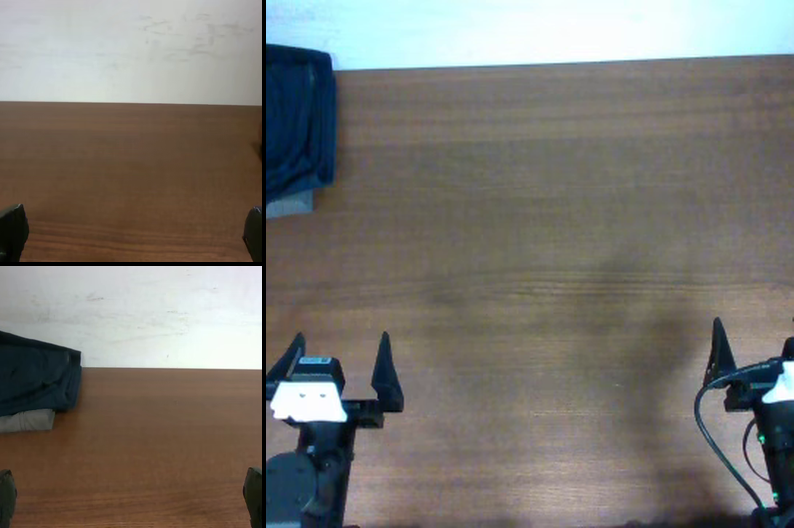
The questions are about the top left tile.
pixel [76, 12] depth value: 53.3cm
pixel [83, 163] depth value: 40.6cm
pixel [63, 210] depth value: 31.8cm
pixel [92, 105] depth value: 61.3cm
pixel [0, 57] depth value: 59.3cm
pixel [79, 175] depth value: 37.8cm
